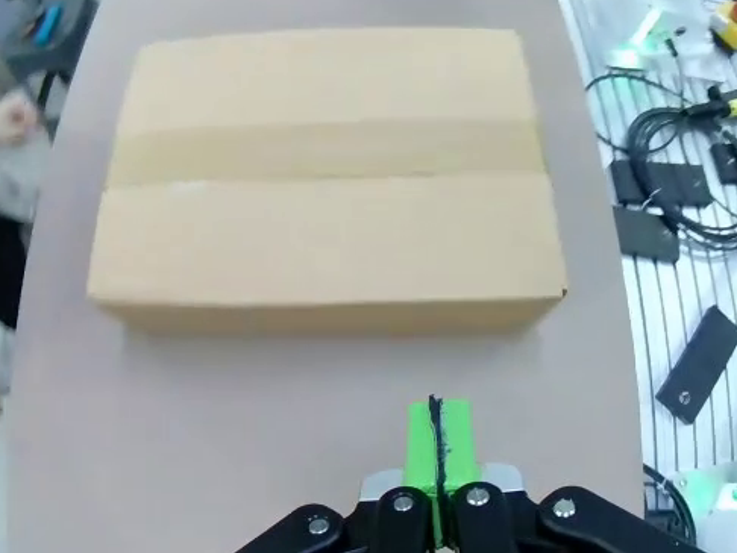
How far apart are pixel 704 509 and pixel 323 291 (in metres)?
0.527

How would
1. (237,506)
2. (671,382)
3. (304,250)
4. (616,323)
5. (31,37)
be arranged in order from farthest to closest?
(31,37)
(671,382)
(616,323)
(237,506)
(304,250)

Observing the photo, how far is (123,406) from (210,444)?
0.291 feet

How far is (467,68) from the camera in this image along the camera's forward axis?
0.436m

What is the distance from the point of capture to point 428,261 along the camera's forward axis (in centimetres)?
38.0

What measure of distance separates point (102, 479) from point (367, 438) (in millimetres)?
243

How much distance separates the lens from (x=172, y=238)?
1.267ft

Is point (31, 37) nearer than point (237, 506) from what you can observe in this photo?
No

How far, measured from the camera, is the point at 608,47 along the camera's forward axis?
29.60 inches

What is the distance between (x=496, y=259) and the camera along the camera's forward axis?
0.381 meters

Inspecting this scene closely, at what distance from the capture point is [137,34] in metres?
0.586

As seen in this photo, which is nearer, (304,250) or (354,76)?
(304,250)

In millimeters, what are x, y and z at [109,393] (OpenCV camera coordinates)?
(-235, 105, 453)

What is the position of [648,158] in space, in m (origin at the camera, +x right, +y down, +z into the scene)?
(0.390, -0.166, 0.686)

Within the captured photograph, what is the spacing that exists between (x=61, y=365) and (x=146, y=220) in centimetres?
19.0

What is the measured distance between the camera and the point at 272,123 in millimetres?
419

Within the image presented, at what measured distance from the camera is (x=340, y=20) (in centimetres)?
58.6

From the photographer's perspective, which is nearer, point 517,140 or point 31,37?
point 517,140

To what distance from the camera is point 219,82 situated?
435 mm

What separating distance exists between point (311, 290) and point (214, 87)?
20.1cm

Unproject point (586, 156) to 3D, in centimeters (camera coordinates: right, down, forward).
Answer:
(22.3, -12.3, 52.5)

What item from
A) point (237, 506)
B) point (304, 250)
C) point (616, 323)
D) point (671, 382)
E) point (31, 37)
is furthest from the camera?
point (31, 37)

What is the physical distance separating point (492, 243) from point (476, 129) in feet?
0.318
